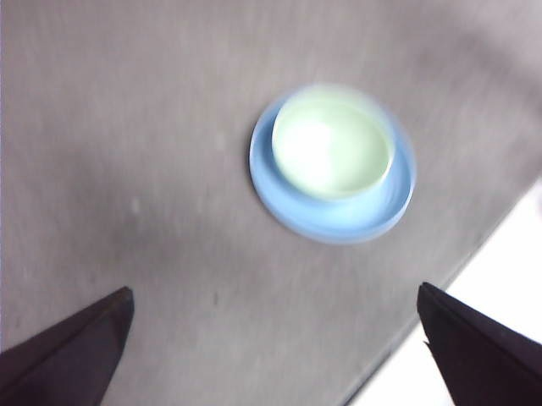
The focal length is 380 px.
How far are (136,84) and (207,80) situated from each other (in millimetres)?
93

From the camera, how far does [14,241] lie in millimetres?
398

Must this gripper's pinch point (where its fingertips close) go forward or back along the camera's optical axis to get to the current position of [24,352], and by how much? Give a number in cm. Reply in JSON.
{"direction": "back", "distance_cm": 4.0}

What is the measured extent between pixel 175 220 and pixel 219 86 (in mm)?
211

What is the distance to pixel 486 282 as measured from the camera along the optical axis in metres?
0.456

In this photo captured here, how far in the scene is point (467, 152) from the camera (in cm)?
54.6

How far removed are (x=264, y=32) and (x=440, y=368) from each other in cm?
58.4

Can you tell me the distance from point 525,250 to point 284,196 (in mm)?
310

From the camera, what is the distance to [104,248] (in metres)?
0.407

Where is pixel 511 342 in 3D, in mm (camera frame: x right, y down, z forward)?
(51, 30, 84)

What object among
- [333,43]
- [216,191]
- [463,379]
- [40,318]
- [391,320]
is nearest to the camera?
[463,379]

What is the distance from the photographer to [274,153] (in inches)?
18.19

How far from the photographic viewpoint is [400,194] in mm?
472

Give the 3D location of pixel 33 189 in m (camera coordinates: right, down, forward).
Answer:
(-0.269, -0.015, 0.426)

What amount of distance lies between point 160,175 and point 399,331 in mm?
321

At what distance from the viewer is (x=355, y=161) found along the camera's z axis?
50.1cm

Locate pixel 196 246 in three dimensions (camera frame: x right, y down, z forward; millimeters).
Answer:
(-89, 47, 422)

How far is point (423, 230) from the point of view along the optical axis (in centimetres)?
47.6

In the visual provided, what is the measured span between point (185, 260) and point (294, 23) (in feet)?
1.391

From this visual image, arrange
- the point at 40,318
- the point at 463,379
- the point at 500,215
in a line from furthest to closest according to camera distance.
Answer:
the point at 500,215 > the point at 40,318 > the point at 463,379

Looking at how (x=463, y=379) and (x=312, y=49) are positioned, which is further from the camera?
(x=312, y=49)

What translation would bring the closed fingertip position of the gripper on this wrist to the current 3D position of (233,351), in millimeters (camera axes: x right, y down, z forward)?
(-44, 116, 255)

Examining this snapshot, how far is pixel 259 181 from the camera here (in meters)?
0.449

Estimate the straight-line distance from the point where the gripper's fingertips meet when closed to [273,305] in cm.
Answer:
29.2

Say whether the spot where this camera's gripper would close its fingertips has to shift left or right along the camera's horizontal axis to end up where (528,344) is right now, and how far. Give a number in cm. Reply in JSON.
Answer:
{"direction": "right", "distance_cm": 5.3}

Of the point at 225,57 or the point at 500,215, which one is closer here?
the point at 500,215

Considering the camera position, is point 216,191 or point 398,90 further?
point 398,90
